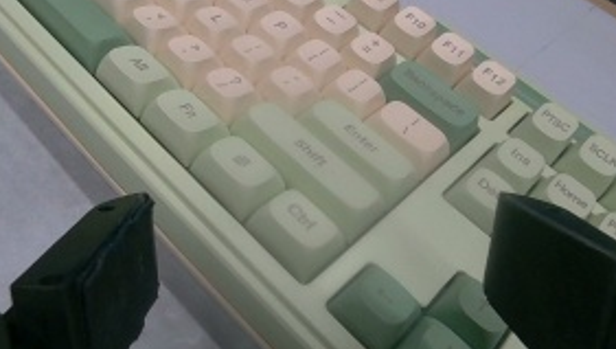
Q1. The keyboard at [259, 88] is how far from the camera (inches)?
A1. 6.2 in

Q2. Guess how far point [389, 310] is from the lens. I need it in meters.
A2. 0.115 m

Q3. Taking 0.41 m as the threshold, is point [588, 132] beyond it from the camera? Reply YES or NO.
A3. NO

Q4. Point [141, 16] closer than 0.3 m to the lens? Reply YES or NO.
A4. YES

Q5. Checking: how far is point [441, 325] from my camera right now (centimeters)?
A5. 11.6 cm

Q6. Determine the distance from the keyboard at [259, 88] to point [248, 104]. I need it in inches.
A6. 0.4 in

